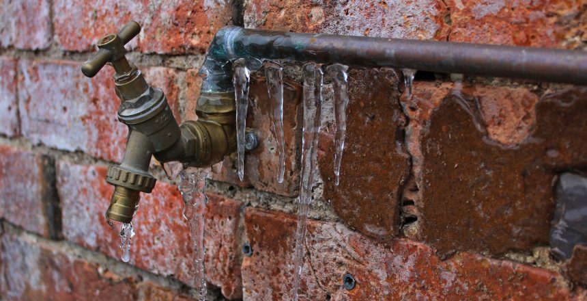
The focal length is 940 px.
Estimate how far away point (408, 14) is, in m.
0.453
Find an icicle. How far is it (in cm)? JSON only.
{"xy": [276, 110], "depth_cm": 50.1}
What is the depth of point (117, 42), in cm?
46.3
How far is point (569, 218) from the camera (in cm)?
41.5
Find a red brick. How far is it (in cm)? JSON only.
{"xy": [368, 156], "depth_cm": 47.7}
